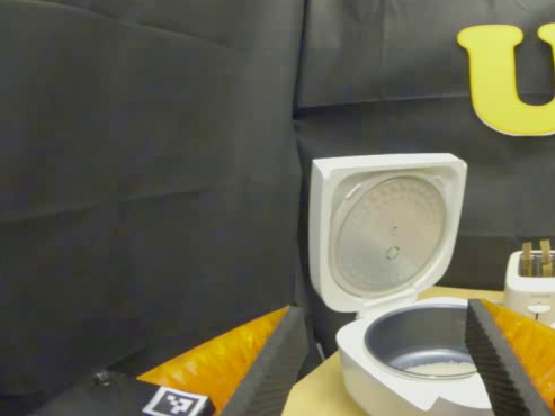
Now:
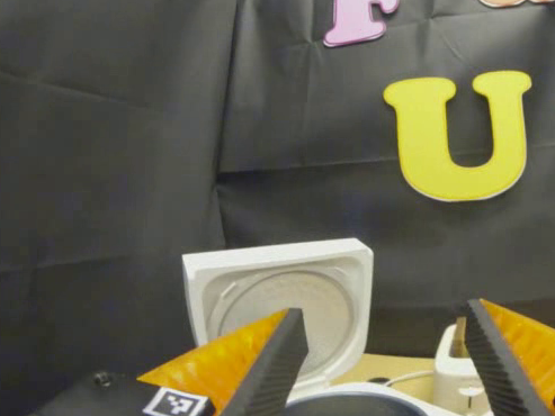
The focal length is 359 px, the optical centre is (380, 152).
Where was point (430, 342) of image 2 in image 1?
[498, 266]
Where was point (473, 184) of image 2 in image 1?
[537, 121]
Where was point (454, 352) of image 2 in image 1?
[521, 273]
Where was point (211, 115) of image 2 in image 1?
[288, 57]
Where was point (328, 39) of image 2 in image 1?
out of view
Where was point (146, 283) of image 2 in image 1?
[230, 214]
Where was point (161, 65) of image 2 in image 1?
[243, 10]
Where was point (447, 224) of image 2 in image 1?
[514, 156]
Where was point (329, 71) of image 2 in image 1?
[403, 16]
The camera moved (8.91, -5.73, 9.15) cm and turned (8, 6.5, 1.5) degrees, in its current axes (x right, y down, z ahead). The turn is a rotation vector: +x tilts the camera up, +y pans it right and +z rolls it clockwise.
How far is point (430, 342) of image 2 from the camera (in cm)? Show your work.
Same point in image 1: (498, 266)
Lens distortion: too large to triangulate
Depth by eye ≈ 79.0 cm
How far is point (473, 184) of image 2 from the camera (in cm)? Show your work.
Same point in image 1: (537, 121)
Lens distortion: too large to triangulate
Depth by eye ≈ 80.1 cm
